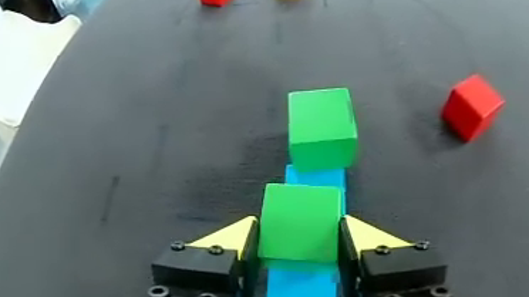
If a robot cleared objects in order of distance from the camera, nearest first, would the red cube at (472, 107) be cleared before the green cube at (302, 215)?
Answer:
no
If you rotated this photo by 180 degrees, would the green cube at (302, 215) be the lower of the two, compared with the red cube at (472, 107)?
Answer:
no
Which piece, right or left, would the red cube at (472, 107) land in if the picture were sliced top to bottom at a point between the red cube at (472, 107) and the blue cube at (327, 178)?
Answer:
right
If you stood facing the lens, would the green cube at (302, 215) be on your right compared to the red cube at (472, 107)?
Answer:
yes
If you crop this photo a little at a time from the bottom edge, which of the red cube at (472, 107) or the blue cube at (327, 178) gets cut off first?
Answer:
the blue cube
